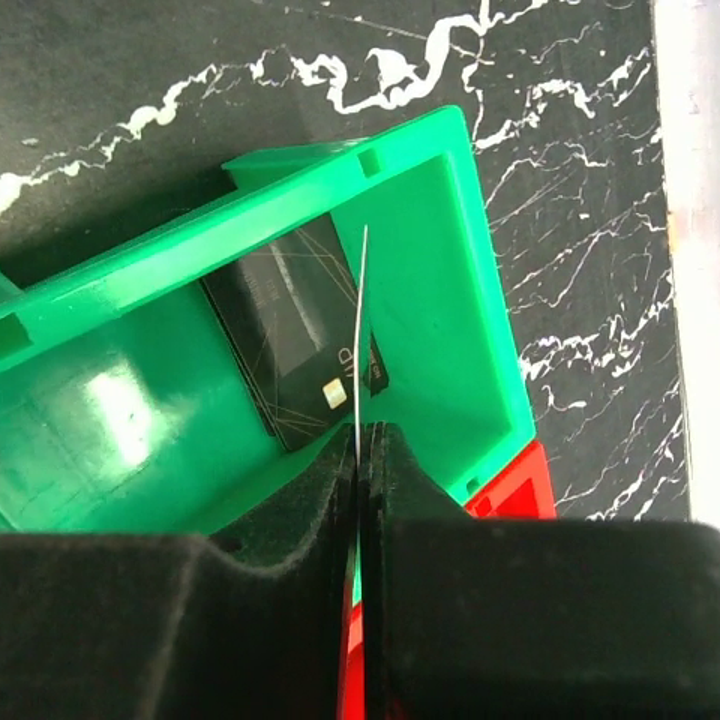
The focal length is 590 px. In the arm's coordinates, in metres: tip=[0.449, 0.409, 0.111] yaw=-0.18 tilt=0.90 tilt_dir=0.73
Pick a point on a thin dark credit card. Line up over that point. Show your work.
Thin dark credit card: pixel (282, 300)
Going straight down, the gripper lands at: (222, 370)
Gap right in the image ≈ 0.022 m
Gap up in the image ≈ 0.024 m
Image right, in the arm's axes = (cos(yaw), sin(yaw)) = (cos(-0.18), sin(-0.18)) = (0.984, -0.179)
Image up, in the arm's axes = (-sin(yaw), cos(yaw)) = (0.179, 0.984)
Move = gap right × image right + gap up × image up = 0.022 × (0.984, -0.179) + 0.024 × (0.179, 0.984) = (0.026, 0.020) m
Target = tip + move = (0.449, 0.409) + (0.026, 0.020) = (0.475, 0.429) m
Length of the move = √(0.026² + 0.020²) = 0.033 m
Lined up before moving (within 0.02 m)? 0.033 ≥ 0.02, so no
